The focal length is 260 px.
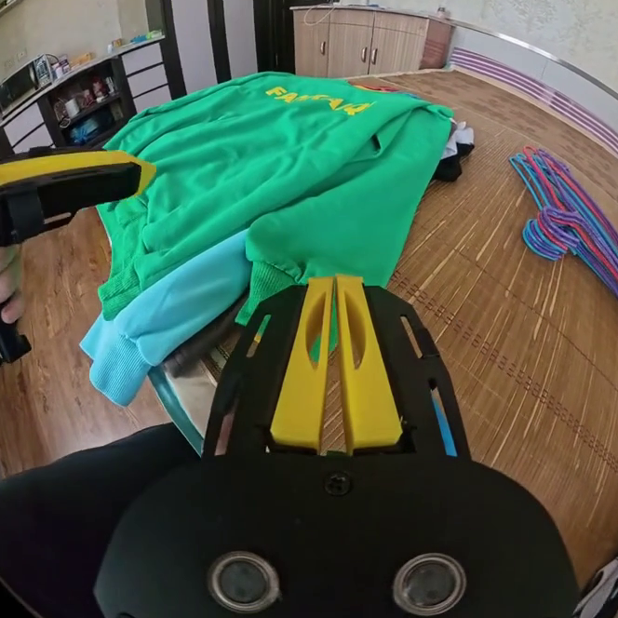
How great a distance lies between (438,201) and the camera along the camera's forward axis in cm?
40.2

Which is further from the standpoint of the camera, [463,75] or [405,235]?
[463,75]

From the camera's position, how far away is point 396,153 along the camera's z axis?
0.36m

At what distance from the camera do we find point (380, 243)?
329mm

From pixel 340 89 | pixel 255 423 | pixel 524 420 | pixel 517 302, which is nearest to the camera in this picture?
pixel 255 423

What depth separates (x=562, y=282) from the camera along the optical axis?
0.31m

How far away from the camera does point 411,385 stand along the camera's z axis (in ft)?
0.23

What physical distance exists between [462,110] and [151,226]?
1148 millimetres

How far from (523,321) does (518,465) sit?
7.55 inches

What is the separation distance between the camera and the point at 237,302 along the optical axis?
0.29 metres

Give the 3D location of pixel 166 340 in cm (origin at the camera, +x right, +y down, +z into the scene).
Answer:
(-15.0, 3.5, 25.4)

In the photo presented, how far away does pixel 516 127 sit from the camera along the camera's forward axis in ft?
2.30

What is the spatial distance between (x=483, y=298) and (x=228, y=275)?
0.33 metres

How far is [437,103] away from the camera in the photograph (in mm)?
750

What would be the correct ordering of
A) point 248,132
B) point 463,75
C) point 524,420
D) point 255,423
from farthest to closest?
point 463,75
point 248,132
point 524,420
point 255,423

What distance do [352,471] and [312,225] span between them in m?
0.29

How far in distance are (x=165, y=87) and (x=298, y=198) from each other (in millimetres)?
3429

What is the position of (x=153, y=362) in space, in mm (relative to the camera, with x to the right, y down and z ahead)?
(-163, 58, 246)

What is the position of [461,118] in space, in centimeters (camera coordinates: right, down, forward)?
(53.8, -68.0, 67.2)

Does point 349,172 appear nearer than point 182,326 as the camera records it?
No

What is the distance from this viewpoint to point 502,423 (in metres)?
0.22

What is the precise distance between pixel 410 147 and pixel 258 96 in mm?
499

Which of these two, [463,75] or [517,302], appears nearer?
[517,302]
